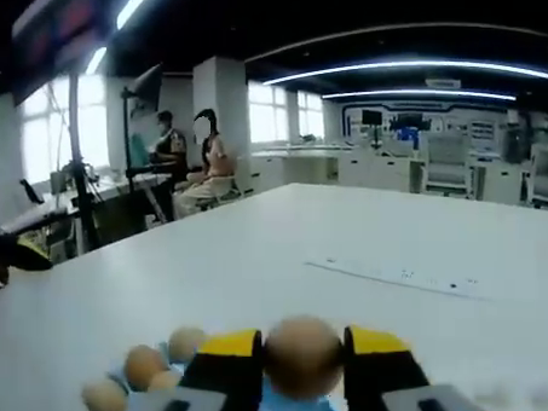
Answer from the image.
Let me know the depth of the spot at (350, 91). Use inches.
Approximately 222.5 inches.

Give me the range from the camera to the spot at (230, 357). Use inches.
Around 3.0 inches.

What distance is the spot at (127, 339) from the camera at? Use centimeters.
Roughly 23.6 centimeters.

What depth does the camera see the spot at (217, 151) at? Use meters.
The spot at (217, 151) sits about 2.096 meters away.

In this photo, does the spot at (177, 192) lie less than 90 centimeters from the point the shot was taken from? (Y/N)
N

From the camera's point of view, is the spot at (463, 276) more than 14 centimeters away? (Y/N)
Y

